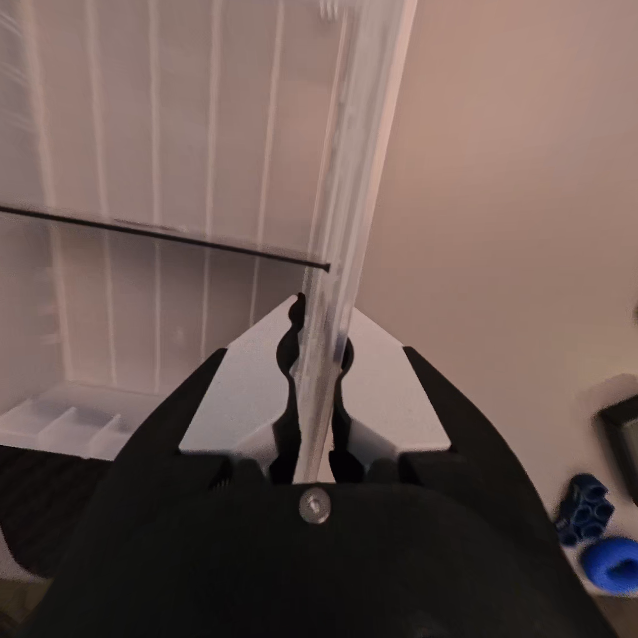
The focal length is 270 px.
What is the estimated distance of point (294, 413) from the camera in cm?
7.5

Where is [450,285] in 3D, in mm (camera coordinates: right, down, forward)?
(96, -25, 196)

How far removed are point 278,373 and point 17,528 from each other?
33.6cm

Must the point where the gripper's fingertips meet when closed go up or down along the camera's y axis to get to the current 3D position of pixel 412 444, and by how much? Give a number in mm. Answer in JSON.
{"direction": "down", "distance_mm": 42}

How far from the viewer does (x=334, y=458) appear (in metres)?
0.24

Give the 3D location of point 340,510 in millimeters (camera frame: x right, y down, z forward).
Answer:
(4, 36, 50)

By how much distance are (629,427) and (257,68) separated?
1.300 ft

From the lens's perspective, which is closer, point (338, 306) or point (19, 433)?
point (338, 306)

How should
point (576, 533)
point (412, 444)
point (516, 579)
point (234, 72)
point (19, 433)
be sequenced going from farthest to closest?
point (576, 533)
point (19, 433)
point (234, 72)
point (412, 444)
point (516, 579)

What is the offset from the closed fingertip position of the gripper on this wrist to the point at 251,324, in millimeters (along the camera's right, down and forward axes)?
(-49, 16, 48)

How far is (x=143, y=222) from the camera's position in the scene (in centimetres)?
18.1

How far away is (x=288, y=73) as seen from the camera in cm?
15.5

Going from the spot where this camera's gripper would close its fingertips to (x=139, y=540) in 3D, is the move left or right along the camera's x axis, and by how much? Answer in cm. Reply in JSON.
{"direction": "left", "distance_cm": 2.9}

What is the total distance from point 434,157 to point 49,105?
0.779ft

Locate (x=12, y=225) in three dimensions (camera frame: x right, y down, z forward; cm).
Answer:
(-20.9, -6.4, 18.2)

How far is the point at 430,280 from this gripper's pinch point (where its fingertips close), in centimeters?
9.3

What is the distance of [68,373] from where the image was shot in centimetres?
21.3

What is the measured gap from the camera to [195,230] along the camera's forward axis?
0.597 ft

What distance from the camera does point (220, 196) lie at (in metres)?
0.18

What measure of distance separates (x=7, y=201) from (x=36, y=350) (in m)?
0.11

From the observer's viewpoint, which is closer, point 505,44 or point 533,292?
point 505,44

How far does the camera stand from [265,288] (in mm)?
194

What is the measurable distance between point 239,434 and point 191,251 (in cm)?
15.8

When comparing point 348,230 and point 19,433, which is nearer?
point 348,230

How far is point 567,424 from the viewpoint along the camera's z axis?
0.824ft

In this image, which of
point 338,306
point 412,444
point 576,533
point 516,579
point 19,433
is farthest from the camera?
point 576,533

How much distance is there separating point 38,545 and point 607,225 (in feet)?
1.75
